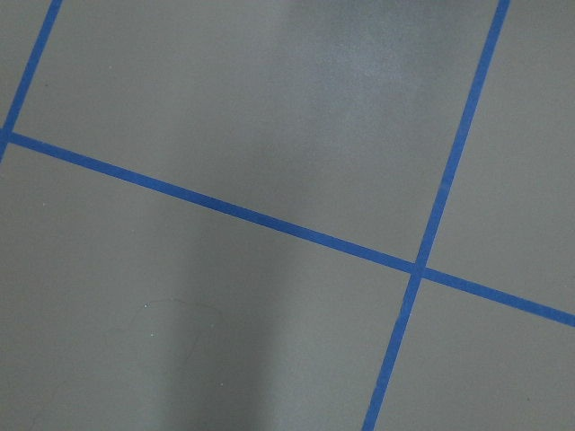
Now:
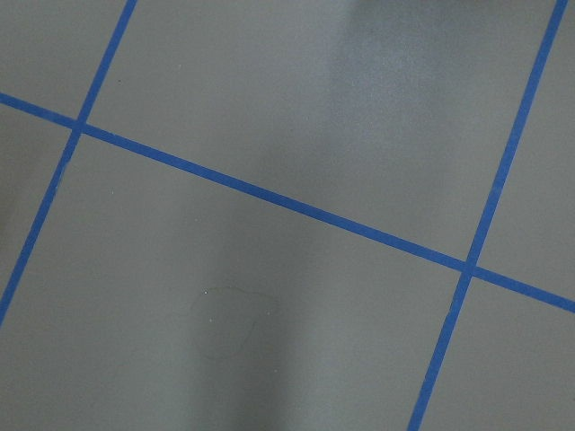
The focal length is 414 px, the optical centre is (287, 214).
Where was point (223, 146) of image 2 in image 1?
[160, 152]
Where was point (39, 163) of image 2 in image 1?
out of view
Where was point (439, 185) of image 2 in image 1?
[386, 185]
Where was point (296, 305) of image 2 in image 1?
[242, 315]
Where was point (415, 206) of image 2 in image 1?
[362, 207]
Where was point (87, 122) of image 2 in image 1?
[14, 130]
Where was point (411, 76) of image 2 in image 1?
[354, 72]
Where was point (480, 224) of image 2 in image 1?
[428, 224]
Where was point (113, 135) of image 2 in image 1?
[43, 143]
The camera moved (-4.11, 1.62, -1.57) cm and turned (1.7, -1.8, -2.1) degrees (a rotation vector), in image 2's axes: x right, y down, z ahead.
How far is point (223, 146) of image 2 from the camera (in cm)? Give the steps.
In image 1: (160, 152)
Lens distortion: small
Corrected for the turn = (160, 152) rotated by (-1.7, 1.8, 2.1) degrees = (177, 161)
Parallax in x = 177 - 223 = -46 px
Pixels from centre = 177 - 287 = -110 px
Depth = (focal length · move right - pixels from centre · move ahead) / parallax = (414 · (-4.11) - (-110) · (-1.57)) / (-46) = (-1701.54 - 172.7) / (-46) = -1874.24 / (-46) = 40.7 cm
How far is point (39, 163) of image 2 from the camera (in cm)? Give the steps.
In image 1: out of view, so can't triangulate
Depth ≈ 41.4 cm
